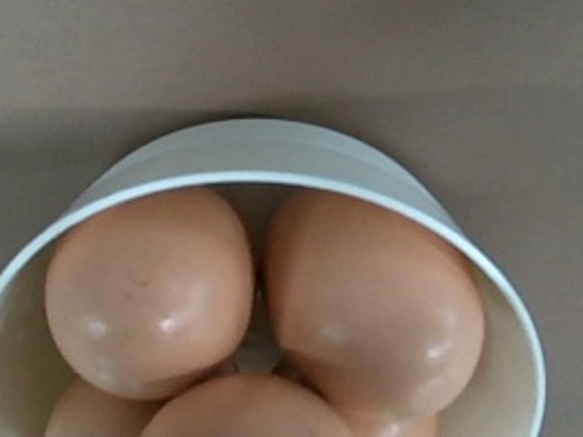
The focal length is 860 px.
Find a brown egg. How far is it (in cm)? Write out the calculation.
Pixel: (149, 296)
Opposite edges: (49, 326), (253, 270)
Size in pixels = √((253 − 49)² + (326 − 270)²) = 212 px
True size ≈ 4.1 cm
Distance = focal length × true size / size in pixels = 860 × 4.1 / 212 = 16.6 cm
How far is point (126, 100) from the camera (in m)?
0.190
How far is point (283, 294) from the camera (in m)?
0.170
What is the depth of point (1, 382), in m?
0.186
